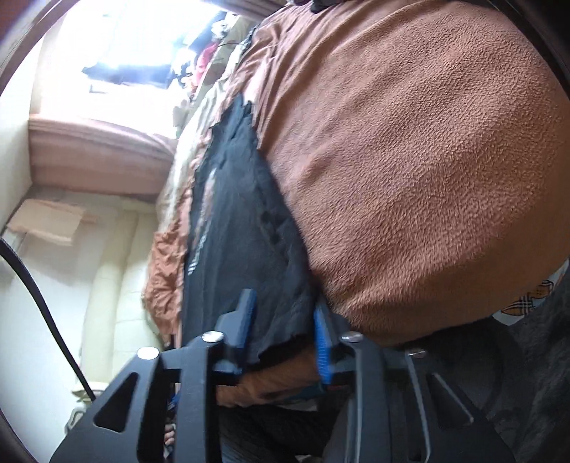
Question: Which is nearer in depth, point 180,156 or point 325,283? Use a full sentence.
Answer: In the depth comparison of point 180,156 and point 325,283, the closer one is point 325,283.

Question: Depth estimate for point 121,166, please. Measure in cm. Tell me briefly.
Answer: The depth of point 121,166 is 153.8 centimeters.

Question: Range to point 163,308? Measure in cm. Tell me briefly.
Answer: Point 163,308 sits 105.6 centimeters from the camera.

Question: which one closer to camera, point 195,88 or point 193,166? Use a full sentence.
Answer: Between point 195,88 and point 193,166, the lens is nearest to point 193,166.

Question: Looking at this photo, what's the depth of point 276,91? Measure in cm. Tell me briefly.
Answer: Judging by eye, point 276,91 is 26.7 centimeters from the camera.

